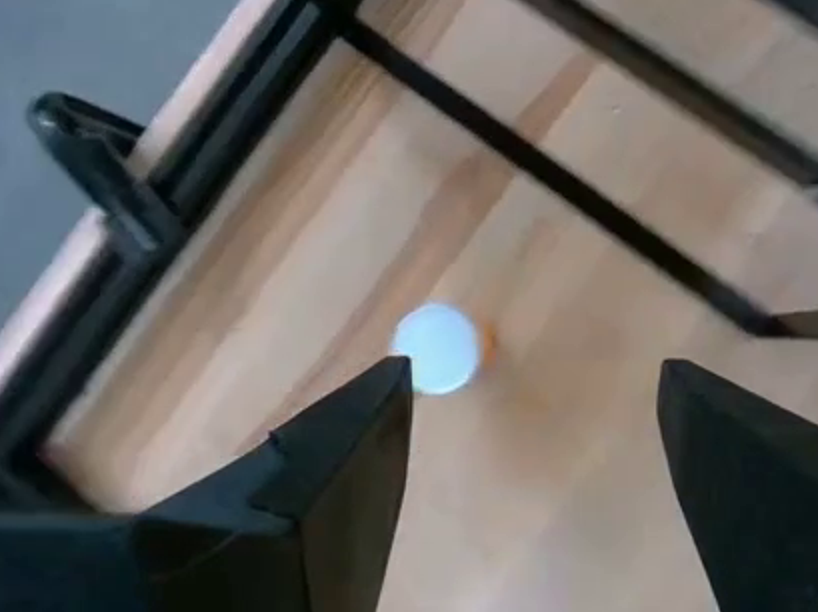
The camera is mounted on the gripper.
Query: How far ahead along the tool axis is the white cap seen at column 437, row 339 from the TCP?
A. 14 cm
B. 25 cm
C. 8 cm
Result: C
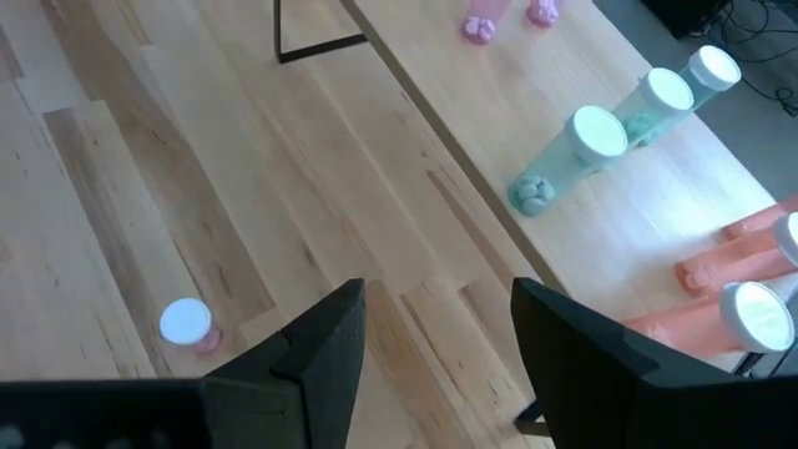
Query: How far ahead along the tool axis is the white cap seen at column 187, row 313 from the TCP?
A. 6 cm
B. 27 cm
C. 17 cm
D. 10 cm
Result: D
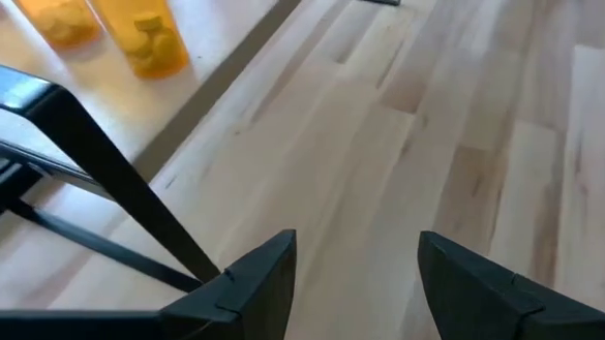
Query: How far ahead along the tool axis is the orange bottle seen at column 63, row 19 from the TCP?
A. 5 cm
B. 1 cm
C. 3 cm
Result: A
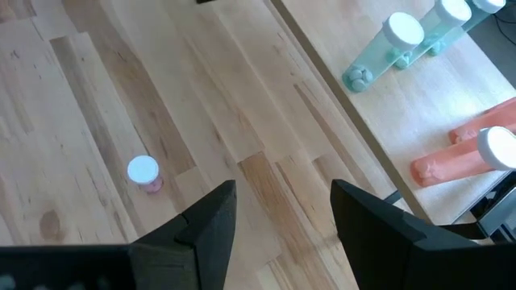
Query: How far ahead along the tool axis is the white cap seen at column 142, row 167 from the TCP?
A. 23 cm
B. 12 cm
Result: B
